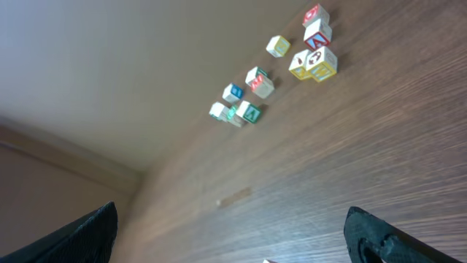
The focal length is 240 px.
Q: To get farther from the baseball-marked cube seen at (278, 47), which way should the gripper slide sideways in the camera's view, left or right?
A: left
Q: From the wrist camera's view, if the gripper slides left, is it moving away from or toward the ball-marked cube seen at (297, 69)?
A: away from
